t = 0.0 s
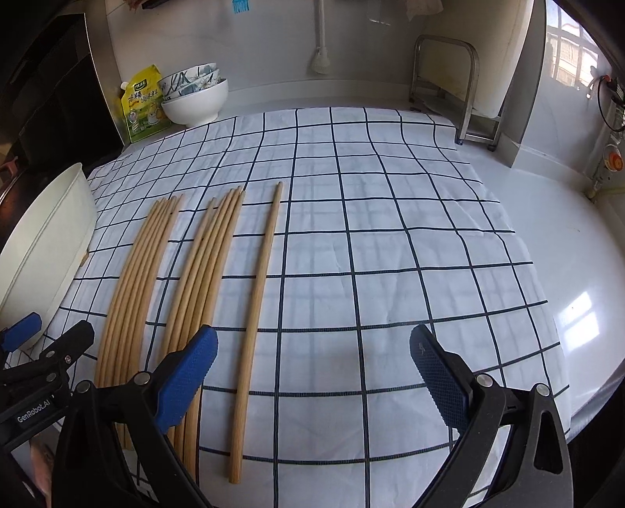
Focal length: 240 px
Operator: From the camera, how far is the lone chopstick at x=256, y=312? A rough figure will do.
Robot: Roughly 14 cm.
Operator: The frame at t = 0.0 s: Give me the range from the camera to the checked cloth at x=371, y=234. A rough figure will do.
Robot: 18 cm.
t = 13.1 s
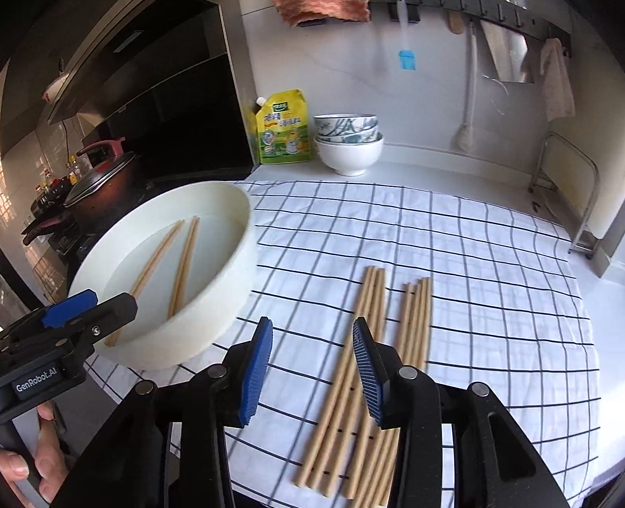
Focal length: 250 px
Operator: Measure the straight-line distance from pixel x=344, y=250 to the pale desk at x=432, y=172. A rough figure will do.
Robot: About 32 cm.
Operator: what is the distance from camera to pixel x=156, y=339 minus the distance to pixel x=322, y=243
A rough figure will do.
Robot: Just about -17 cm.
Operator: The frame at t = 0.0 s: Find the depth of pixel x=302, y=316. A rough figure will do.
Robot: 15 cm or so.
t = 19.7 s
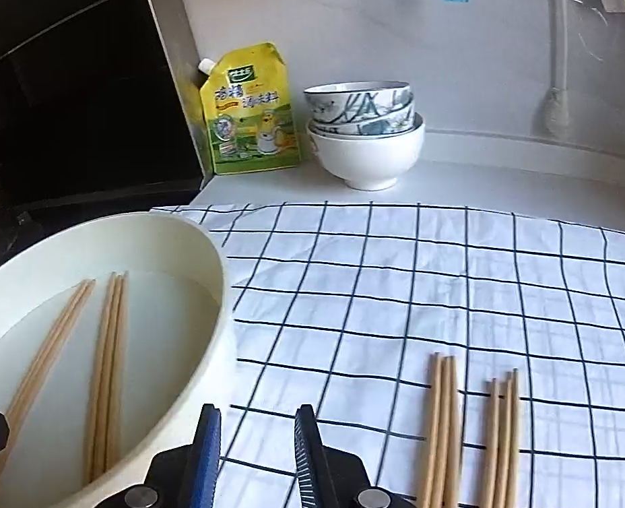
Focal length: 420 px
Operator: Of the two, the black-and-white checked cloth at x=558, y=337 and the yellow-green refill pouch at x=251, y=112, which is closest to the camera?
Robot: It's the black-and-white checked cloth.
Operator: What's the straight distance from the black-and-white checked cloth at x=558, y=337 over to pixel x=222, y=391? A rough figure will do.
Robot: The distance is about 25 cm.
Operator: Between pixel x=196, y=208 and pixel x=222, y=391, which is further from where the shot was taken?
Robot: Pixel x=196, y=208, by depth.
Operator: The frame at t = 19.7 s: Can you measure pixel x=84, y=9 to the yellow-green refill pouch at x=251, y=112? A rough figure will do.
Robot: Straight line: 28 cm.
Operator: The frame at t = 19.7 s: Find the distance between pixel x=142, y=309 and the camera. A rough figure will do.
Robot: Estimated at 32 cm.
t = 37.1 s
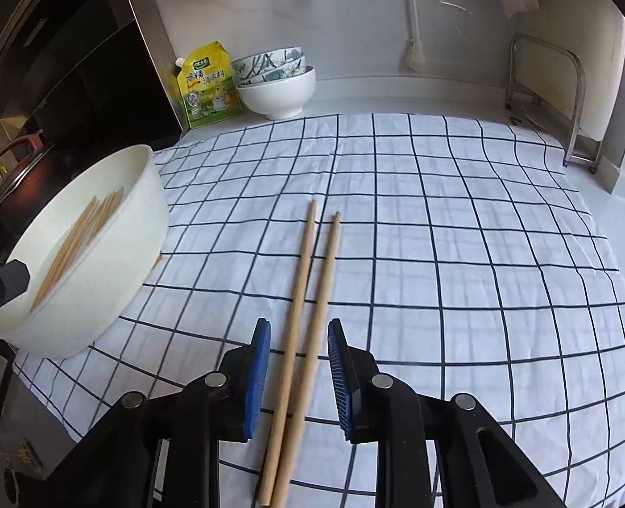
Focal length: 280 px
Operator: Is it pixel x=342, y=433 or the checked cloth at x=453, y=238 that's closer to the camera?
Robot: Going with pixel x=342, y=433.
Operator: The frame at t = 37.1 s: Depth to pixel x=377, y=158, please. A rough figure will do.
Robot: Its depth is about 29 cm.
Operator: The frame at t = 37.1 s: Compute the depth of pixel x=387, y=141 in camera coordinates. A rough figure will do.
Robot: Close to 31 cm.
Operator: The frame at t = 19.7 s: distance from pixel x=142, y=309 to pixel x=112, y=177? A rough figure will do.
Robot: Approximately 36 cm.
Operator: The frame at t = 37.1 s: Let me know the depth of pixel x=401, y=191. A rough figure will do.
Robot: I'd say 25 cm.
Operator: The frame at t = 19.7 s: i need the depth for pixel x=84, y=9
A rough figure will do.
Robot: 42 cm, roughly.
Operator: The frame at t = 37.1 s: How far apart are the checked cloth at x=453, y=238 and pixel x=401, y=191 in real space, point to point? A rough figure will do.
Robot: ~7 cm
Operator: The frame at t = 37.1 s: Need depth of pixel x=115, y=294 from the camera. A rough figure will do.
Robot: 18 cm.
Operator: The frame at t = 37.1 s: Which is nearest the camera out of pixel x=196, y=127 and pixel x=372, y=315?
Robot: Looks like pixel x=372, y=315.
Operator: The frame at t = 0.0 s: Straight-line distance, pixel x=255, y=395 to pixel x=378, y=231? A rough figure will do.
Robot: About 15 cm.
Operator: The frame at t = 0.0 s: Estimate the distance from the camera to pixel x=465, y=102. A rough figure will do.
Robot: Close to 23 cm.
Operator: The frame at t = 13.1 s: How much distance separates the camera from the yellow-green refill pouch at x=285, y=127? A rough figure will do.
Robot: About 52 cm from the camera.
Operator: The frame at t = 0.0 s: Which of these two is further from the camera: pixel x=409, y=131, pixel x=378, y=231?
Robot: Pixel x=409, y=131, it's more distant.
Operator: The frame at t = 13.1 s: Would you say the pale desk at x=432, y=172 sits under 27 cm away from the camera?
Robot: no
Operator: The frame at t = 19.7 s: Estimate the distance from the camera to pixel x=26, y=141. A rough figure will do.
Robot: I'd say 57 cm.
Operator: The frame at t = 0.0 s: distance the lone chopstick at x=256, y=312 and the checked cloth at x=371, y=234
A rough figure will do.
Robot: I'd say 10 cm.
